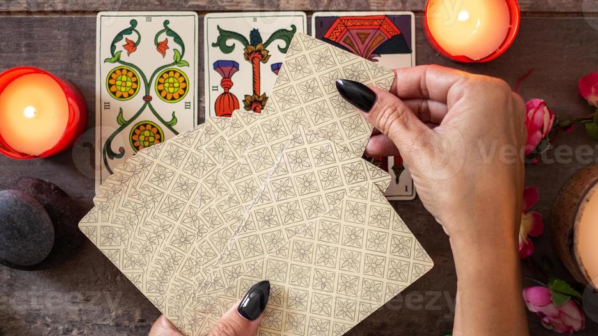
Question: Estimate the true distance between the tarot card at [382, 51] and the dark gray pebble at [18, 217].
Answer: Best guess: 0.26 m.

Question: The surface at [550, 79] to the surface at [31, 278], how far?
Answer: 0.38 m or so.

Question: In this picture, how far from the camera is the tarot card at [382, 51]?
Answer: I'd estimate 0.45 m.

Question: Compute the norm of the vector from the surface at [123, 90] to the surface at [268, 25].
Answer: It comes to 0.11 m.

